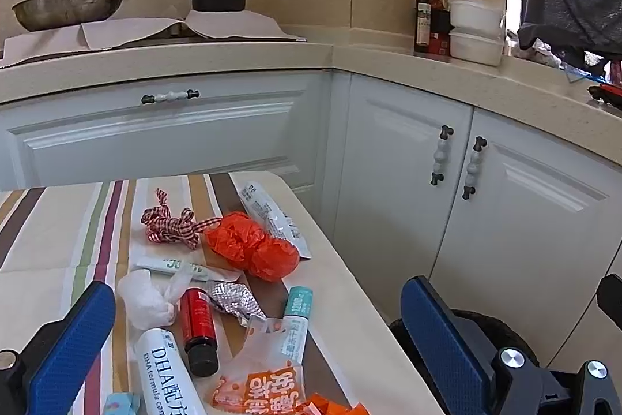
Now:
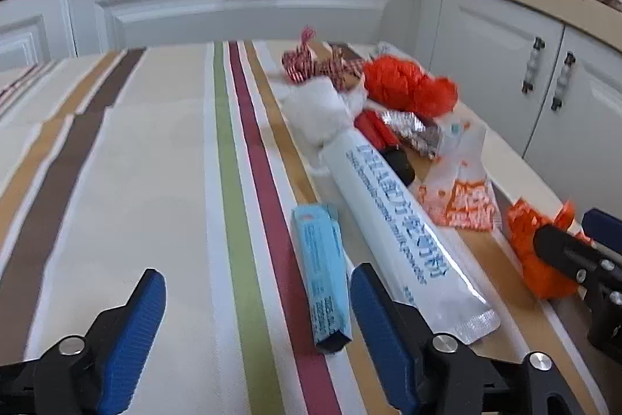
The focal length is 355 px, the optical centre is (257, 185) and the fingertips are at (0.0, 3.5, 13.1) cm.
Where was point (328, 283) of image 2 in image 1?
out of view
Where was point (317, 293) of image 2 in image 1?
out of view
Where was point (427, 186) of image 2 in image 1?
[227, 376]
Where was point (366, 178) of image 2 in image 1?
[153, 381]
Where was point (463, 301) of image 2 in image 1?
out of view
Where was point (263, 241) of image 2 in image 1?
out of view
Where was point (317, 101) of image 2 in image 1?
[133, 295]
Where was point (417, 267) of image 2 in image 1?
out of view
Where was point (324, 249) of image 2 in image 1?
out of view
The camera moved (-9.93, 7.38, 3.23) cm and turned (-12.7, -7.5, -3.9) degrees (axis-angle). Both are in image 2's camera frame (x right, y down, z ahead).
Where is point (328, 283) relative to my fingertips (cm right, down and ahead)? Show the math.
In image 1: out of view, so can't triangulate
Depth by eye ≈ 13.9 cm
Right of the camera ≈ 2.9 cm
Down from the camera ≈ 4.0 cm
Offset = (right, down, depth) - fingertips = (2.9, 4.0, 13.9) - (0.0, 3.5, 13.1) = (2.9, 0.5, 0.8) cm
Between the fingers? maybe
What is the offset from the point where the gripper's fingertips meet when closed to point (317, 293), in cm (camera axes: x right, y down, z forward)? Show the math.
In image 1: out of view, so can't triangulate
Depth by eye ≈ 13.8 cm
Right of the camera ≈ 2.5 cm
Down from the camera ≈ 4.4 cm
Offset = (right, down, depth) - fingertips = (2.5, 4.4, 13.8) - (0.0, 3.5, 13.1) = (2.5, 0.9, 0.7) cm
Between the fingers? maybe
